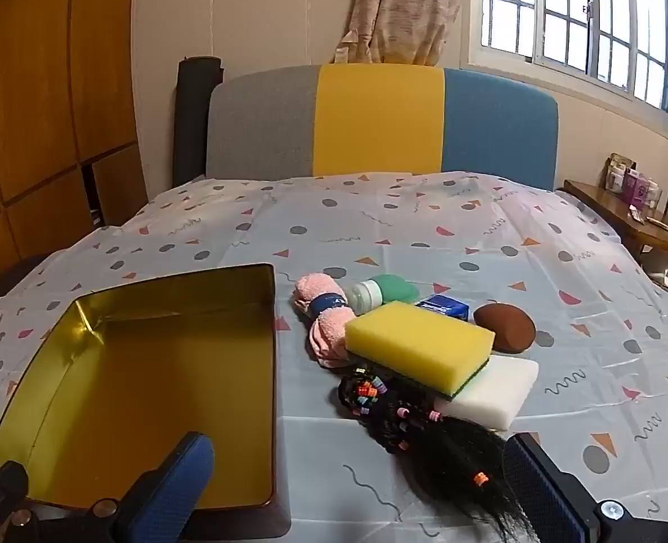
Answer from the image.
Input: What's the depth to point (90, 332)? In meters, please.
Output: 0.374
Input: Checking: how far is point (568, 497) from my camera right now? In meters, please.
Output: 0.055
Input: what is distance of point (228, 141) to the camera
In meters, please.
Output: 1.064
